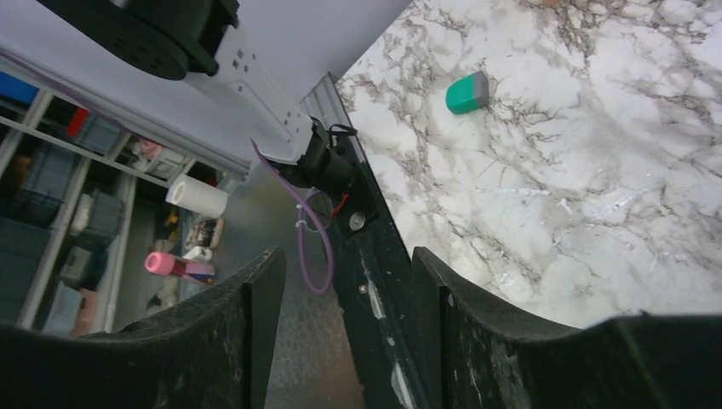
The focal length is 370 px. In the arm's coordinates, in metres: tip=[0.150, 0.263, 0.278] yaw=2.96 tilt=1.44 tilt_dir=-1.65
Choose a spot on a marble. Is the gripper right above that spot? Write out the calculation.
Marble: at (555, 187)
Where the gripper would land: (553, 344)
Error right in the image: about 0.041 m
Error up in the image: about 0.145 m
Image right, in the arm's axes = (cos(yaw), sin(yaw)) = (cos(2.96), sin(2.96)) = (-0.984, 0.181)
Image up, in the arm's axes = (-sin(yaw), cos(yaw)) = (-0.181, -0.984)
Move = error right * image right + error up * image up = 0.041 * (-0.984, 0.181) + 0.145 * (-0.181, -0.984) = (-0.067, -0.135) m
Target = tip + move = (0.150, 0.263) + (-0.067, -0.135) = (0.083, 0.128) m
Distance to move = sqrt((-0.067)^2 + (-0.135)^2) = 0.151 m
Lined up (within 0.02 m)? 0.151 >= 0.02, so no
